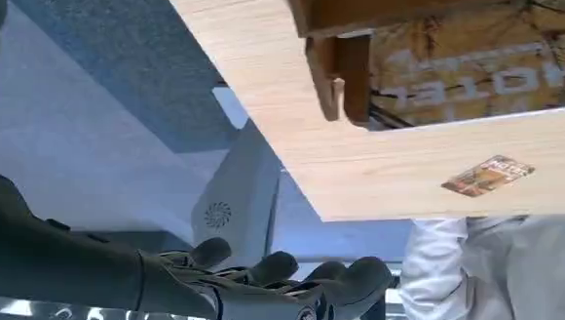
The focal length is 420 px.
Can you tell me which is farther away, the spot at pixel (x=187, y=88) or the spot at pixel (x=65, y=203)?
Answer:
spot at pixel (x=65, y=203)
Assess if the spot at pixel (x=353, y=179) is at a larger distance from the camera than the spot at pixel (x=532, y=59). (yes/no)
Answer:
Yes
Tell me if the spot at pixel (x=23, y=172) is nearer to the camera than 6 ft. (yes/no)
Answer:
No
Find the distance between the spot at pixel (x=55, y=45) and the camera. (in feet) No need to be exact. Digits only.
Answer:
5
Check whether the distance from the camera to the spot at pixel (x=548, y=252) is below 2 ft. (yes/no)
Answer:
No
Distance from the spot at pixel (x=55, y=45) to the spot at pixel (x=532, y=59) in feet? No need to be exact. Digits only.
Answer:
5
